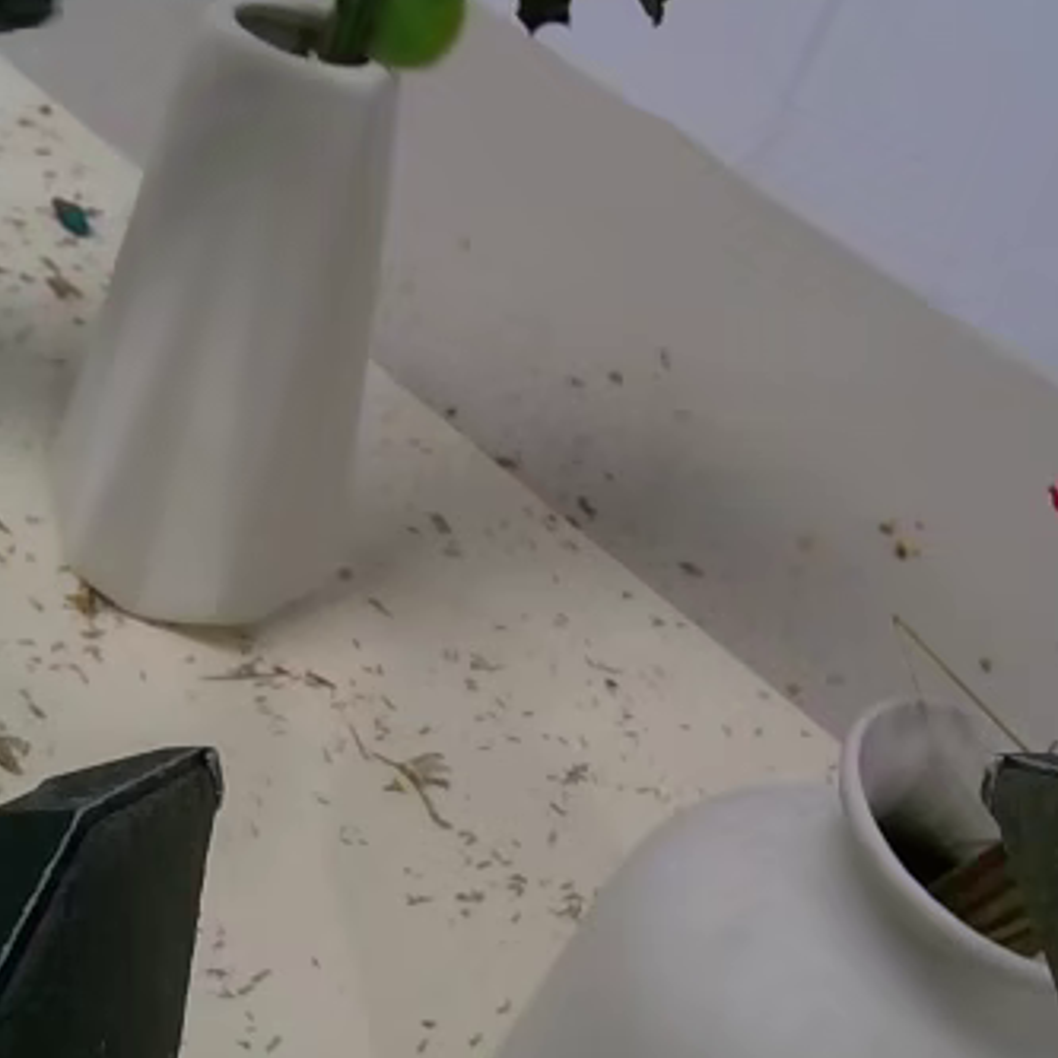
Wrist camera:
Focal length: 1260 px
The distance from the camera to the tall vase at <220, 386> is 280 millimeters.
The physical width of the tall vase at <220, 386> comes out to 59 millimeters.
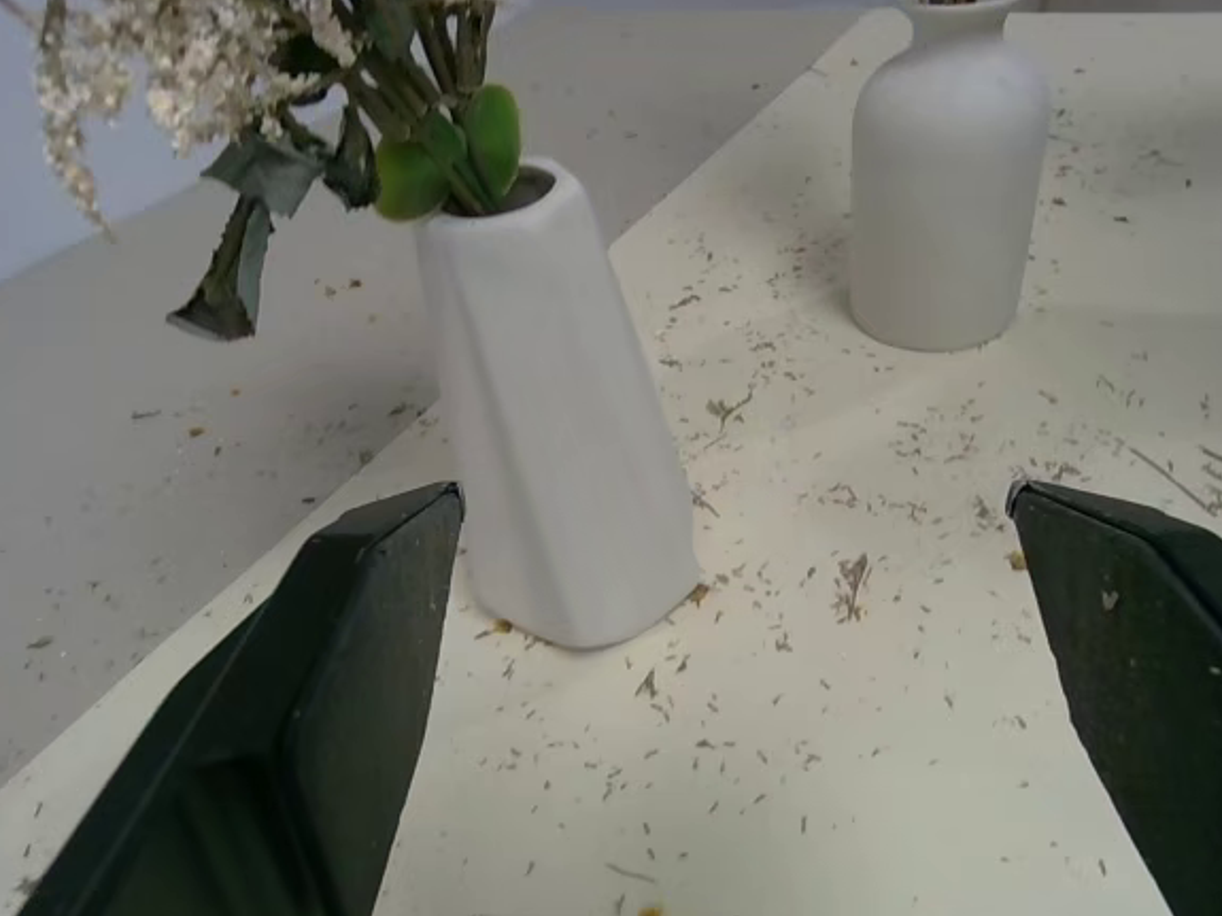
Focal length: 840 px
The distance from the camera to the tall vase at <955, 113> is 301 millimeters.
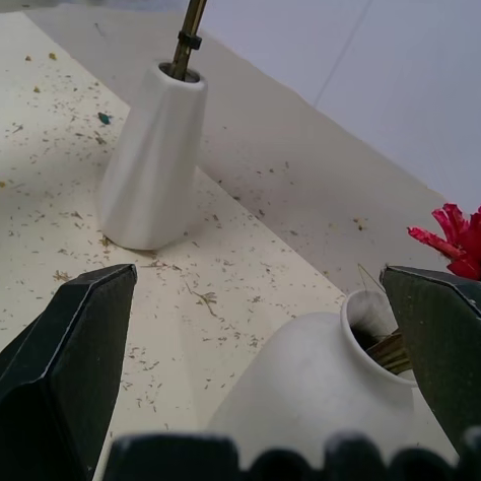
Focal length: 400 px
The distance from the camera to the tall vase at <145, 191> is 294 millimeters.
